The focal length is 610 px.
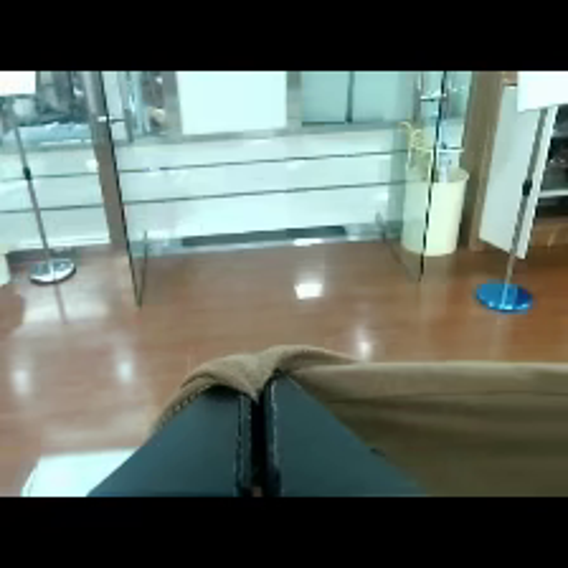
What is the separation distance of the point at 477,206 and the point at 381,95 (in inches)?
13.74

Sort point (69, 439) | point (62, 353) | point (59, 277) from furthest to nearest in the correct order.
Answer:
point (59, 277)
point (62, 353)
point (69, 439)

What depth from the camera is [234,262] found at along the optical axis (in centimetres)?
147.7

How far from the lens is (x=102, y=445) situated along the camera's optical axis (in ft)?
3.143

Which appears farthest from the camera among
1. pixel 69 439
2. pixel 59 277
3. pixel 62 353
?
pixel 59 277

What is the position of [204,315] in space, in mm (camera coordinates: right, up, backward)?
(-127, -46, -1281)

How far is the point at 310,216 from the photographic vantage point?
1.509m

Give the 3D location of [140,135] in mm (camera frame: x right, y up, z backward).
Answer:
(-273, 349, -1343)

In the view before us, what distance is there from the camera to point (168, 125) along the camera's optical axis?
4.379 ft

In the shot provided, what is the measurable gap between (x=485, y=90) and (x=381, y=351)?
2.029ft

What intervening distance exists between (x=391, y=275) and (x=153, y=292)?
544 mm

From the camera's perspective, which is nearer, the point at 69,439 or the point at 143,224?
the point at 69,439

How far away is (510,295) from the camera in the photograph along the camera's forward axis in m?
1.311

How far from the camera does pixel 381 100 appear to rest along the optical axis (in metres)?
1.367

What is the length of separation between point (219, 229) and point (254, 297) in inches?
9.71

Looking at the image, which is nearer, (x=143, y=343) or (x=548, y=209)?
(x=143, y=343)

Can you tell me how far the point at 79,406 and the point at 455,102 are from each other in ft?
3.330

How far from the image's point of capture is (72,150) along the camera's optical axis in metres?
1.351

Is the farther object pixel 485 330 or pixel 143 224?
pixel 143 224

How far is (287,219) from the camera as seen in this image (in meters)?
1.505

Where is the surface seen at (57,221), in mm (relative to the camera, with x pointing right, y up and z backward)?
(-492, 171, -1445)

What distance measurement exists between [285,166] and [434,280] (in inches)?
17.08

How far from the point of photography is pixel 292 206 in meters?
1.491
